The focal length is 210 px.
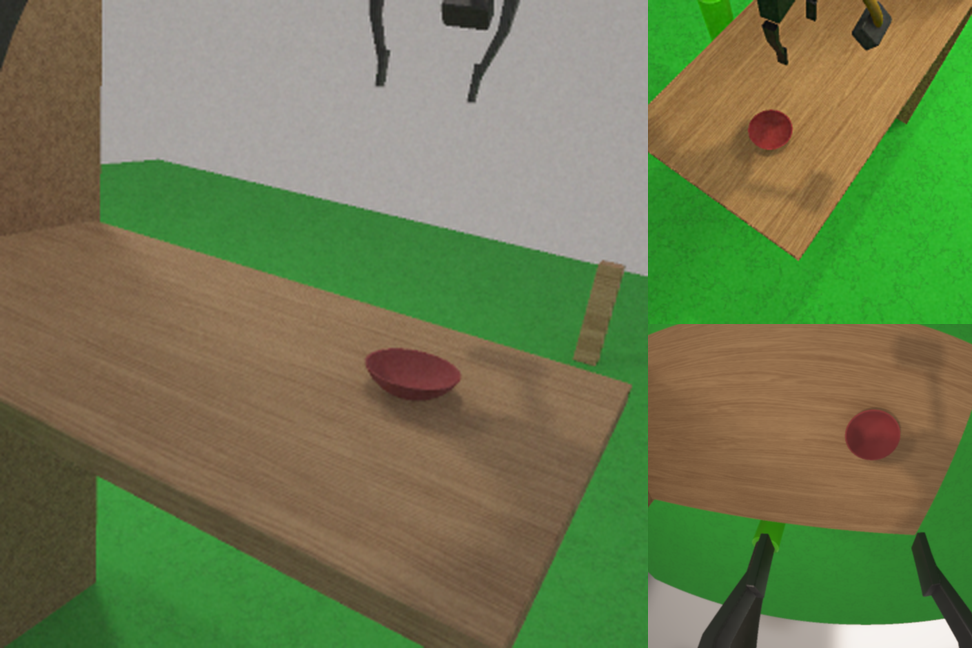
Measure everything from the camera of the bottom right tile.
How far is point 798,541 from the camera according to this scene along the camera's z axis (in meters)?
1.983

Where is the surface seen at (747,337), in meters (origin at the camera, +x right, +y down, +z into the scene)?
(-0.126, -0.268, 0.306)

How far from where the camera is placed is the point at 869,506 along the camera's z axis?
50.4 cm

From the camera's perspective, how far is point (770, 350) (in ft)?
1.042

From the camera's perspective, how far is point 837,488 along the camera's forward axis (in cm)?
48.4

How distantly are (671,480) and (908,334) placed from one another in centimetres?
70.7

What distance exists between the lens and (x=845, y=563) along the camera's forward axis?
83.88 inches

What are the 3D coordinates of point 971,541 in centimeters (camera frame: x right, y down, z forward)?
(171.1, 61.4, 170.7)

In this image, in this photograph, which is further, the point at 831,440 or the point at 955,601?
the point at 831,440

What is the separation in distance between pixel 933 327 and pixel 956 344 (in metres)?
0.876

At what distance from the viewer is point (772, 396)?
37.3 centimetres

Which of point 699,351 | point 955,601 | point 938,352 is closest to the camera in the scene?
point 955,601

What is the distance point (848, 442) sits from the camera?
384 mm

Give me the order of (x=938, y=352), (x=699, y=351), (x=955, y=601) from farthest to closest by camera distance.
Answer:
(x=699, y=351)
(x=938, y=352)
(x=955, y=601)

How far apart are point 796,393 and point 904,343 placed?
8.50 inches

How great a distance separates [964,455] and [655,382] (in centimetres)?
166.9

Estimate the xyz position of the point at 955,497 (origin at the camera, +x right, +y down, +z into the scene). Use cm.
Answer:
(117.2, 9.4, 140.0)

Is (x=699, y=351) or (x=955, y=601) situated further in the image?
(x=699, y=351)

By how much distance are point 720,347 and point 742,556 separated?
7.882ft

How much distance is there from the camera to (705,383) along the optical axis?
0.368 metres

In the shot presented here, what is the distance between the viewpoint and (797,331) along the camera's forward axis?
0.959ft

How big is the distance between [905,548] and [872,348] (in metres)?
1.997
